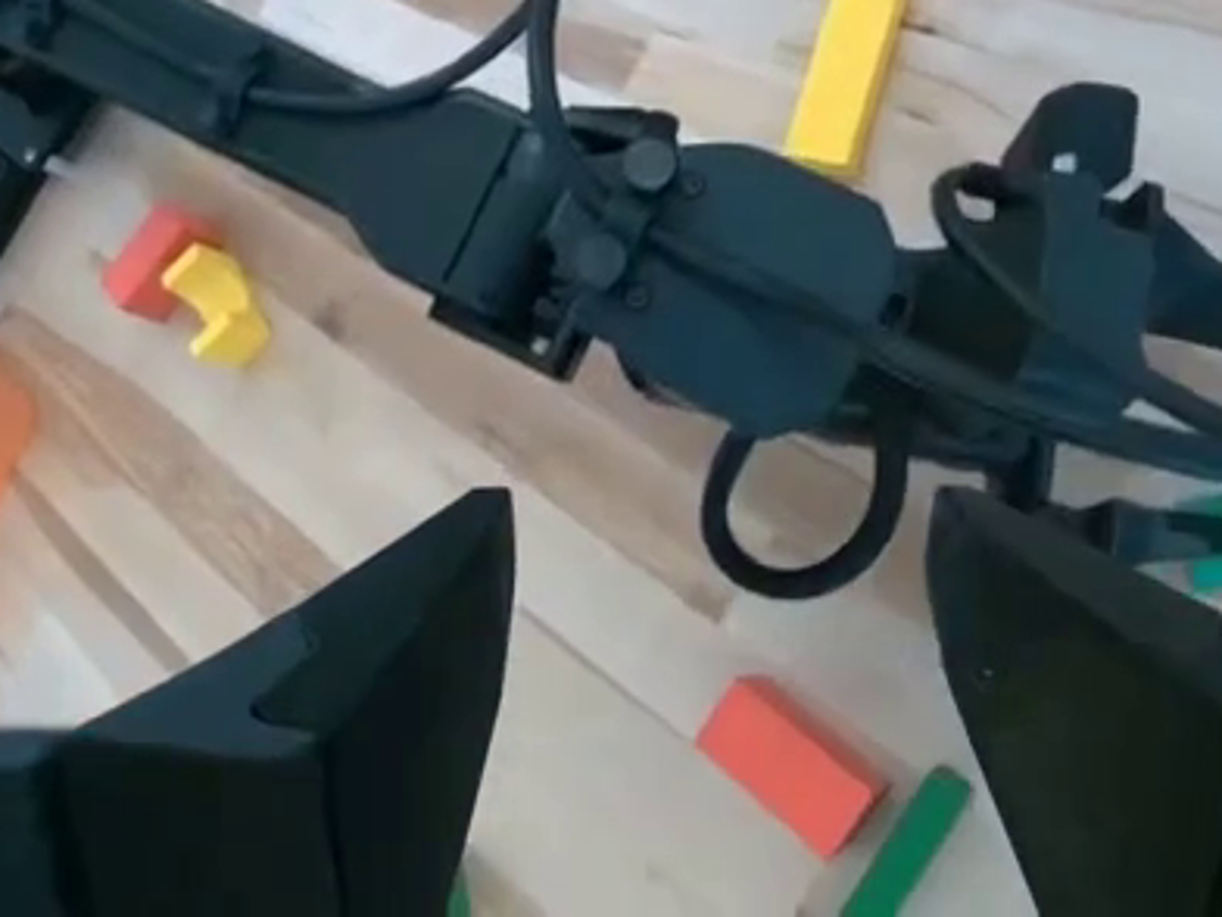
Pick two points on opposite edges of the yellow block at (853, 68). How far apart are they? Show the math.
True size: about 3.2 cm
Endpoints: (813, 57), (885, 77)
Size in pixels = sqrt((885 - 813)^2 + (77 - 57)^2) = 75 px
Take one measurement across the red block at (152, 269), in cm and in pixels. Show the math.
True size: about 6.5 cm
Endpoints: (125, 311), (190, 215)
Size in pixels = sqrt((190 - 125)^2 + (311 - 215)^2) = 116 px
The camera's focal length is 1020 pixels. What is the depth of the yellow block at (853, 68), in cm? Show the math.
Depth = focal length * true size / size in pixels = 1020 * 3.2 / 75 = 43.5 cm
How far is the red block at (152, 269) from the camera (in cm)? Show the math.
Depth = focal length * true size / size in pixels = 1020 * 6.5 / 116 = 57.2 cm
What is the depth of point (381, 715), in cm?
6.6
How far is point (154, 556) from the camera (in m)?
0.54
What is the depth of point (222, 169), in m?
0.59
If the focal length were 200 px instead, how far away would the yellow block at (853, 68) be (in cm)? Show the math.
Depth = focal length * true size / size in pixels = 200 * 3.2 / 75 = 8.5 cm
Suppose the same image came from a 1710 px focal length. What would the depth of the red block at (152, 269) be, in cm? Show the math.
Depth = focal length * true size / size in pixels = 1710 * 6.5 / 116 = 95.8 cm
